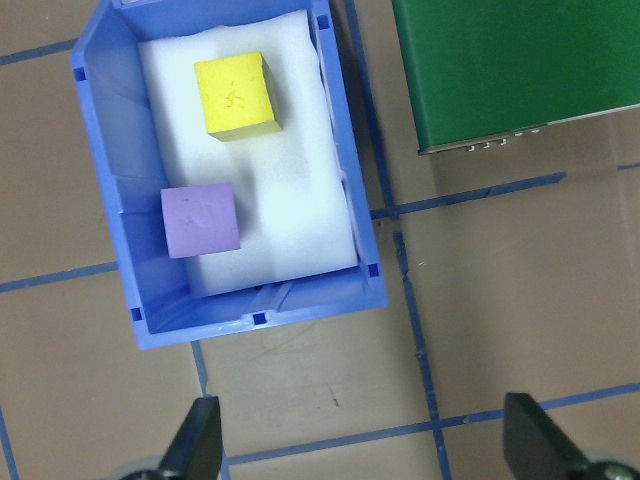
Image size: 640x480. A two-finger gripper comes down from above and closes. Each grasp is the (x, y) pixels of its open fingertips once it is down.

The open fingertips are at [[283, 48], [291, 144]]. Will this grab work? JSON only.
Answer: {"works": false, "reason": "slips"}

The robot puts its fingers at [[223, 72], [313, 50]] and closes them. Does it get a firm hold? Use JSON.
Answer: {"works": false, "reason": "finger_hits_object"}

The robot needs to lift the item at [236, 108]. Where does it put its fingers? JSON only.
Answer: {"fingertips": [[198, 109], [283, 92]]}

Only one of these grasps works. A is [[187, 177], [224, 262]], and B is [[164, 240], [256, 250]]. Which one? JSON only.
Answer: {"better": "A", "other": "blocked"}

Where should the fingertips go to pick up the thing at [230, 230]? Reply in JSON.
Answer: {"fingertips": [[195, 178], [209, 263]]}

